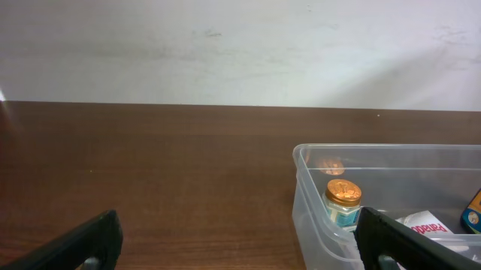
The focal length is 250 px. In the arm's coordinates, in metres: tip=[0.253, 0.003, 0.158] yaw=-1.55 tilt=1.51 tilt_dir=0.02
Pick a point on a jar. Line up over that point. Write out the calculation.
Jar: pixel (341, 196)
Going straight down, the gripper lands: below the picture
Offset right in the picture ≈ 0.116 m
Offset up in the picture ≈ 0.136 m
Picture right, in the arm's axes = (cos(yaw), sin(yaw)) = (cos(-1.55), sin(-1.55)) = (0.021, -1.000)
Picture up, in the arm's axes = (-sin(yaw), cos(yaw)) = (1.000, 0.021)
Move = offset right * picture right + offset up * picture up = 0.116 * (0.021, -1.000) + 0.136 * (1.000, 0.021) = (0.138, -0.113) m
Target = tip + move = (0.253, 0.003) + (0.138, -0.113) = (0.391, -0.110) m
Distance to move = sqrt(0.138^2 + (-0.113)^2) = 0.178 m
Already lined up (within 0.02 m)? 0.178 >= 0.02, so no
